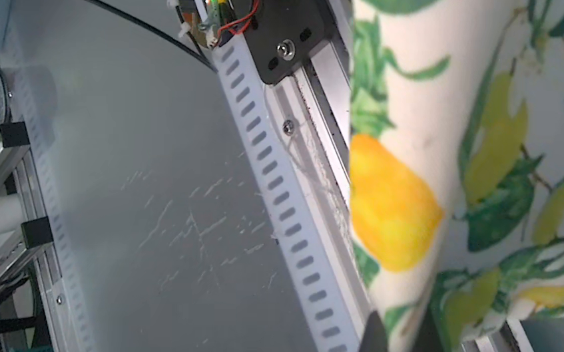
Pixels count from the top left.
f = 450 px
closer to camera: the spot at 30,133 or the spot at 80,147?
The spot at 80,147.
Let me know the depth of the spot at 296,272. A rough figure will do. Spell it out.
Thirteen inches.
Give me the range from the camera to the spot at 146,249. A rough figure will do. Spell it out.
Nineteen inches.
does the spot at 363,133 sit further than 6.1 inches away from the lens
No.
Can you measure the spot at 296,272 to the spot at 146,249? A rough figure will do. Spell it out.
Eight inches.
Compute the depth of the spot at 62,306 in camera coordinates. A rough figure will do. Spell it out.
Twenty-five inches.
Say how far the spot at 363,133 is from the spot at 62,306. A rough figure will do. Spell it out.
Twenty-five inches.
